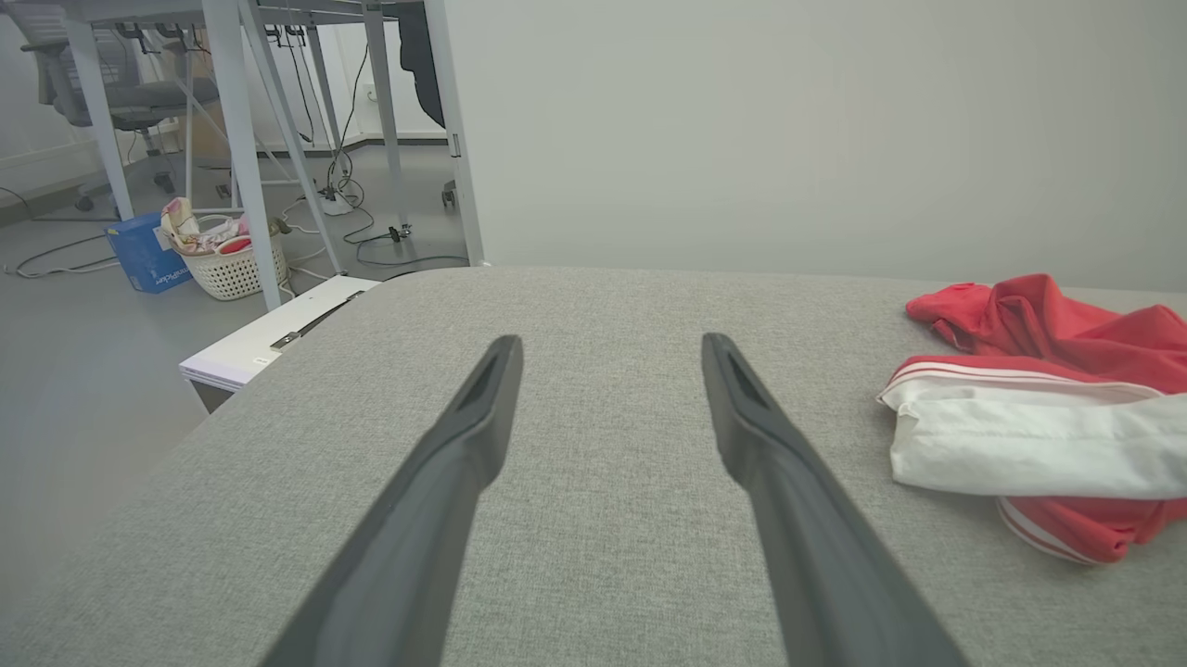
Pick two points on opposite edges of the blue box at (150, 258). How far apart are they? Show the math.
Real span ≈ 21.2 cm
Opposite edges: (130, 218), (165, 289)
Span in pixels = sqrt((165 - 130)^2 + (289 - 218)^2) = 79 px
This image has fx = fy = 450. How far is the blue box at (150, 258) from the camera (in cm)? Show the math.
Distance = focal length * real span / span in pixels = 450 * 21.2 / 79 = 120.8 cm
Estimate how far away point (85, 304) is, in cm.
129.0
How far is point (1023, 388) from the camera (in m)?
0.213
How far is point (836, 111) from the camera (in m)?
0.567
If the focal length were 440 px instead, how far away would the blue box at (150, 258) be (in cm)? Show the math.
Distance = focal length * real span / span in pixels = 440 * 21.2 / 79 = 118.1 cm
